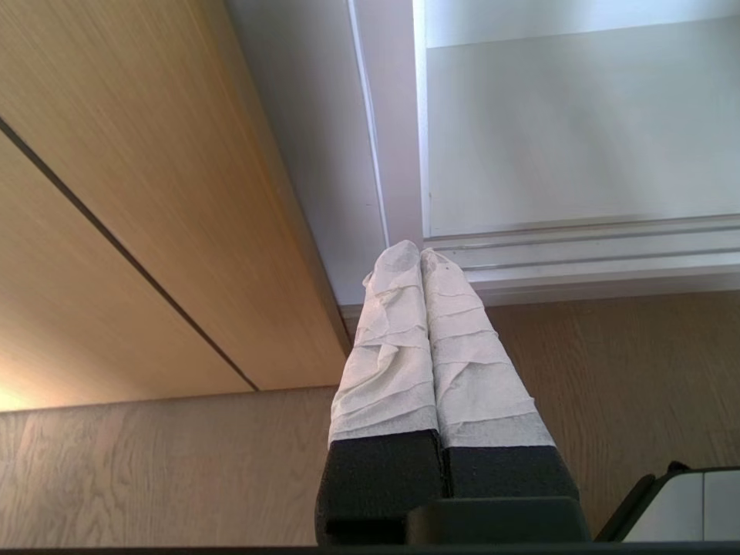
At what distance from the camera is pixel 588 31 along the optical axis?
3.471 feet

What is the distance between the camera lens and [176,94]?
0.969 feet

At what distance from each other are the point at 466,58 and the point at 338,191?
2.180ft

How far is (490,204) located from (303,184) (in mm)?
420

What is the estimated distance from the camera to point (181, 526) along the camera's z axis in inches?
28.08

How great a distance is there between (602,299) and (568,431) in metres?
0.232

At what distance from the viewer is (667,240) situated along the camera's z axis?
782 mm

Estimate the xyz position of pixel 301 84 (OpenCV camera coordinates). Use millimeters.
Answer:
(-58, -164, 431)

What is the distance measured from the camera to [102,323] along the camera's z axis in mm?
539

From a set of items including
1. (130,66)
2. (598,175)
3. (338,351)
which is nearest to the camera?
(130,66)

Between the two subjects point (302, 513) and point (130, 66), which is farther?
point (302, 513)

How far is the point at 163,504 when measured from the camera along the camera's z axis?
0.730 meters

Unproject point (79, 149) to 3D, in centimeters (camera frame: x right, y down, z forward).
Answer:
(-19.0, -8.3, 32.8)

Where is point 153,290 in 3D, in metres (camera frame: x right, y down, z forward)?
(-0.209, 0.013, 0.486)

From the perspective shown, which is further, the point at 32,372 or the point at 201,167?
the point at 32,372

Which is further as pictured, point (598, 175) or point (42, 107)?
point (598, 175)

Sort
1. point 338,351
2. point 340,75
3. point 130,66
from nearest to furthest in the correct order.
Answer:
point 130,66 < point 340,75 < point 338,351

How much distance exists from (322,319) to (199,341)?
5.99 inches

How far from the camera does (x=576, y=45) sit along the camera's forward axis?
1040 mm

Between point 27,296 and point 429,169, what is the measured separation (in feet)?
2.099

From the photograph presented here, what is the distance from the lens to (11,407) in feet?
2.549

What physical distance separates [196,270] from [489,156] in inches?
24.33

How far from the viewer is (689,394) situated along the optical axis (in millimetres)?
729
